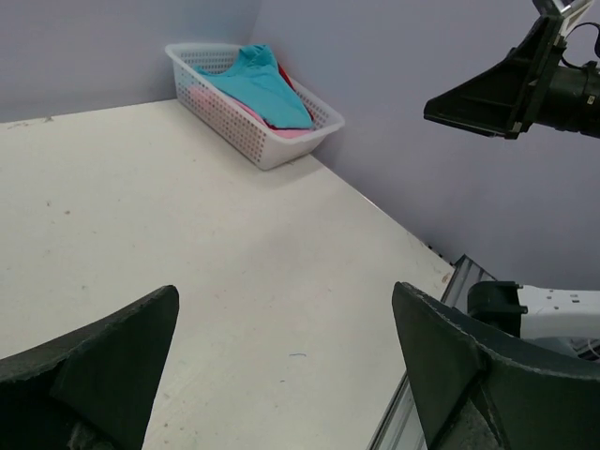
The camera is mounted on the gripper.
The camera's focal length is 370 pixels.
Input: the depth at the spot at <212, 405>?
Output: 399 millimetres
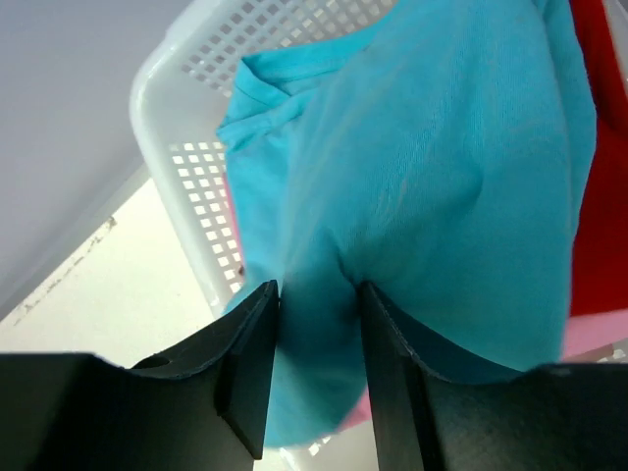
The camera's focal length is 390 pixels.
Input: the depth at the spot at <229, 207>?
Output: 274 millimetres
